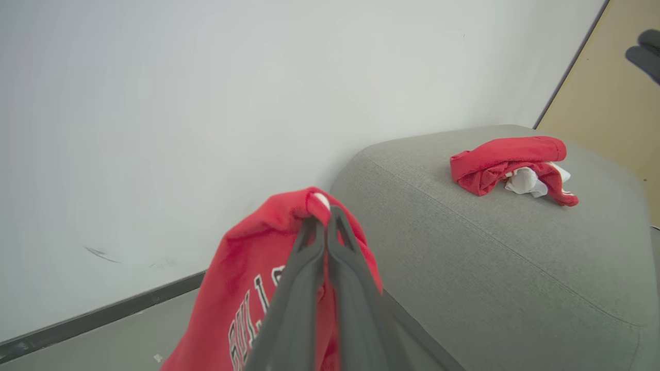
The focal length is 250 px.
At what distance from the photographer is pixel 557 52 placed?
3.629 ft

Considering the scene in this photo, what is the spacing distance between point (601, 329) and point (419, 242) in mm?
239

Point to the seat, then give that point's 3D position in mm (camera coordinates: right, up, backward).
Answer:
(515, 242), at (263, -93, -347)

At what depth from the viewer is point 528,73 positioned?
1023mm

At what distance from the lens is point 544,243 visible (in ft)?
1.107

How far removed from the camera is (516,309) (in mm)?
325

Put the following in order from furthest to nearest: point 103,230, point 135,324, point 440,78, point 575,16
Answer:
1. point 575,16
2. point 440,78
3. point 135,324
4. point 103,230

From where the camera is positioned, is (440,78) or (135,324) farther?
(440,78)

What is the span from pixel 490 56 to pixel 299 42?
0.682 metres

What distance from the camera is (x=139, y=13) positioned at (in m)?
0.263

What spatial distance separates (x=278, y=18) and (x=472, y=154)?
36.6 centimetres

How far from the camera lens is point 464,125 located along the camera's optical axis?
0.915m

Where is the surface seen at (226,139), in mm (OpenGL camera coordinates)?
(-165, 60, -403)

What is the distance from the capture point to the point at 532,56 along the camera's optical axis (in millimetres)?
957

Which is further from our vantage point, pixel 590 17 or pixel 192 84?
pixel 590 17

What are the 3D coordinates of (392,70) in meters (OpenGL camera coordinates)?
(0.137, 0.230, -0.540)

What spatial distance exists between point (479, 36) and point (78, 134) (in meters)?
0.874

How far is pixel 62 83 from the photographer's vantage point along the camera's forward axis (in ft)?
0.833
